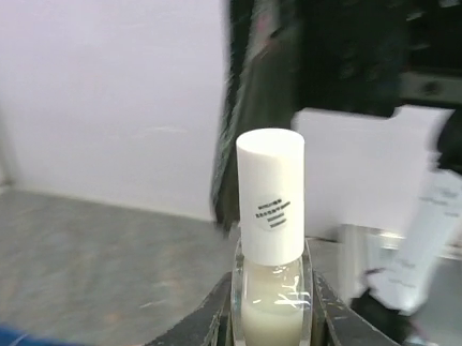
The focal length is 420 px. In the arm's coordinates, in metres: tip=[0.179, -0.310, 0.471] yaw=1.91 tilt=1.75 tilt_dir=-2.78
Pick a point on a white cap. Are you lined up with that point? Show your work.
White cap: at (269, 152)
Going straight down, the gripper lands: below the image
Gap right in the image ≈ -0.006 m
Gap up in the image ≈ -0.021 m, ignoring height (the point only appears above the landing spot because of the viewpoint)
Image right, in the arm's axes = (cos(yaw), sin(yaw)) = (cos(1.91), sin(1.91)) = (-0.333, 0.943)
Image up, in the arm's axes = (-sin(yaw), cos(yaw)) = (-0.943, -0.333)
Move = gap right × image right + gap up × image up = -0.006 × (-0.333, 0.943) + (-0.021) × (-0.943, -0.333) = (0.022, 0.001) m
New position = tip + move = (0.179, -0.310) + (0.022, 0.001) = (0.201, -0.309) m
Distance to move = √(0.022² + 0.001²) = 0.022 m
Lined up (within 0.02 m)? 0.022 ≥ 0.02, so no
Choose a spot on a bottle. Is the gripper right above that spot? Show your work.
Bottle: at (271, 272)
Going straight down, the gripper lands: below the image
Gap right in the image ≈ -0.003 m
Gap up in the image ≈ -0.027 m, ignoring height (the point only appears above the landing spot because of the viewpoint)
Image right, in the arm's axes = (cos(yaw), sin(yaw)) = (cos(1.91), sin(1.91)) = (-0.333, 0.943)
Image up, in the arm's axes = (-sin(yaw), cos(yaw)) = (-0.943, -0.333)
Move = gap right × image right + gap up × image up = -0.003 × (-0.333, 0.943) + (-0.027) × (-0.943, -0.333) = (0.026, 0.006) m
New position = tip + move = (0.179, -0.310) + (0.026, 0.006) = (0.205, -0.304) m
Distance to move = √(0.026² + 0.006²) = 0.027 m
Lined up (within 0.02 m)? 0.027 ≥ 0.02, so no
